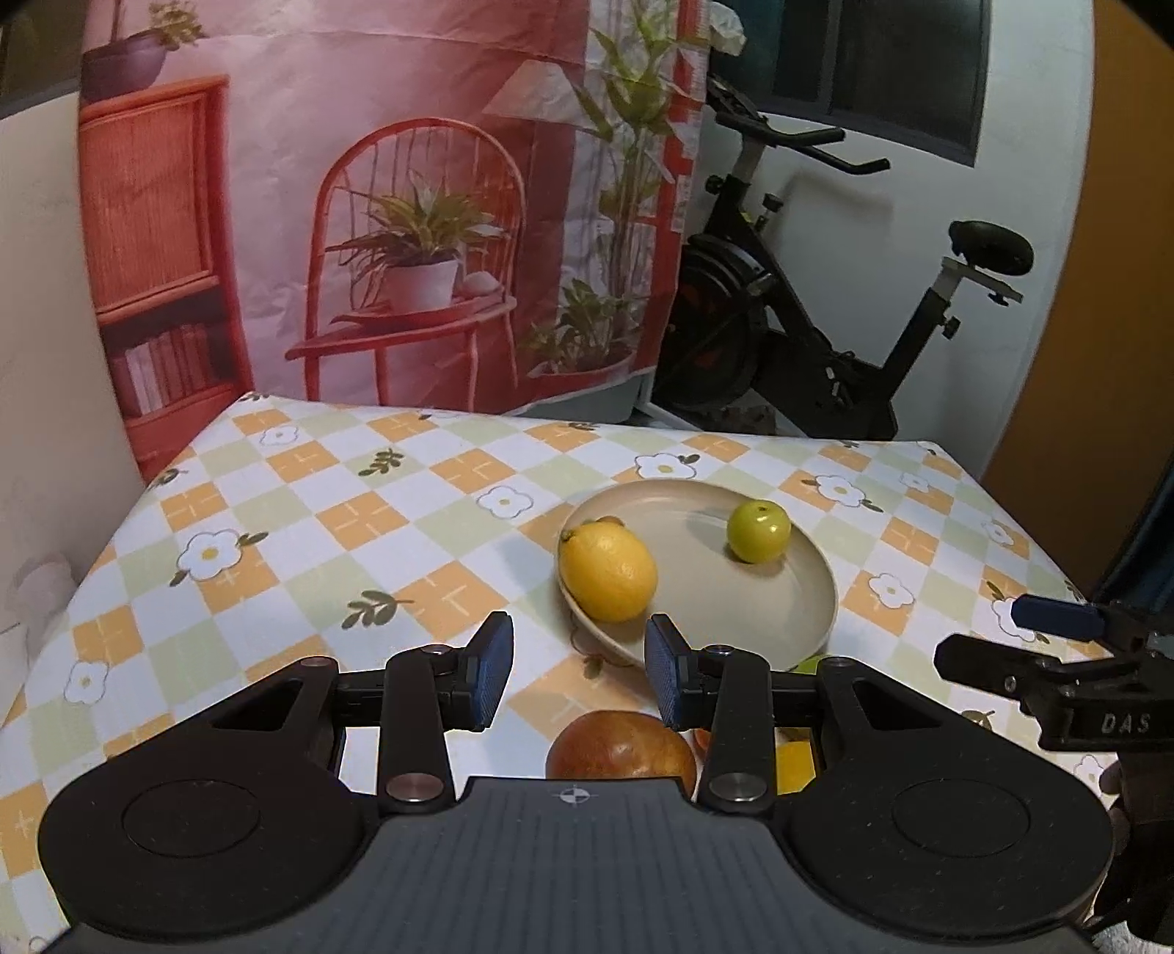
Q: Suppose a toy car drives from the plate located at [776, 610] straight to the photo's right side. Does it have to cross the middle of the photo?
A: no
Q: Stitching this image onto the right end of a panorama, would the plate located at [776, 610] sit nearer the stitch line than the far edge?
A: no
